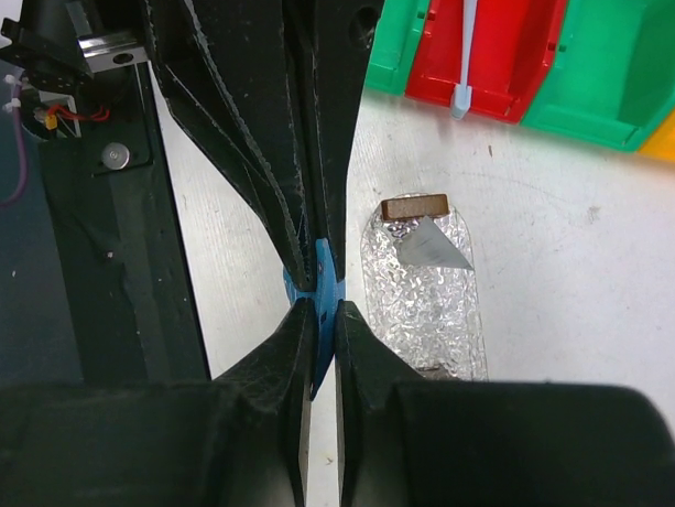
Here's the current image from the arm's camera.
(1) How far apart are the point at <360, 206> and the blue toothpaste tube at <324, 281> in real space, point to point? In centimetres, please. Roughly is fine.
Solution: Approx. 34cm
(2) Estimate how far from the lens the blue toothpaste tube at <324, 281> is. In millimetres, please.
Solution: Approx. 129mm
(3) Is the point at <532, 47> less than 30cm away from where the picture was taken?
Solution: No
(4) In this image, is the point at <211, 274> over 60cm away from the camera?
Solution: No
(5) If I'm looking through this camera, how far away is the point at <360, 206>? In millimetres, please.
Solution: Approx. 467mm
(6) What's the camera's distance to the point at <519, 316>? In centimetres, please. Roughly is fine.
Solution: Approx. 46cm
